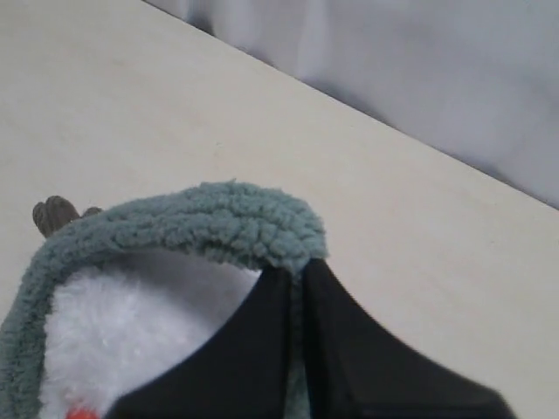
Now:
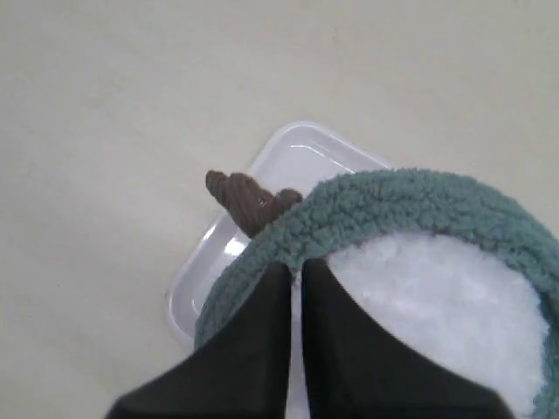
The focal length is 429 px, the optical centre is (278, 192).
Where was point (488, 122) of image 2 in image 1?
[339, 230]
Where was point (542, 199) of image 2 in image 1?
[379, 299]
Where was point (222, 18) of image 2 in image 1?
[125, 123]
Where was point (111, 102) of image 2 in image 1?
out of view
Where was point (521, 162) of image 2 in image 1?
[363, 266]
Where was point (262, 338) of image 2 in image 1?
on the gripper
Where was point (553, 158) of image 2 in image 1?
[390, 266]
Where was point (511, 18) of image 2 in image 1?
[364, 156]
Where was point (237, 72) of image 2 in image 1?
[127, 164]
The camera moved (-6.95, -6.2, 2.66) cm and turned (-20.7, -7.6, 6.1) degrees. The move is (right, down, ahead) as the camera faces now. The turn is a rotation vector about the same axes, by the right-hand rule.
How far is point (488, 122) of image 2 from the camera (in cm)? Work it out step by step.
Same point in image 1: (339, 230)
Lens distortion: small
Corrected for the turn = (339, 230) rotated by (20.7, 7.6, -6.1) degrees = (398, 60)
Shift in x = 398 − 488 = -90 px
Pixels from centre = 398 − 278 = 120 px
Depth = (focal length × move right − pixels from centre × move ahead) / shift = (429 × (-6.95) − 120 × 2.66) / (-90) = (-2981.55 − 319.2) / (-90) = -3300.75 / (-90) = 36.7 cm
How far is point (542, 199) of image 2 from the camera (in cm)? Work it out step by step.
Same point in image 1: (379, 299)
Lens distortion: small
Corrected for the turn = (379, 299) rotated by (20.7, 7.6, -6.1) degrees = (442, 128)
Shift in x = 442 − 542 = -100 px
Pixels from centre = 442 − 278 = 164 px
Depth = (focal length × move right − pixels from centre × move ahead) / shift = (429 × (-6.95) − 164 × 2.66) / (-100) = (-2981.55 − 436.24) / (-100) = -3417.79 / (-100) = 34.2 cm
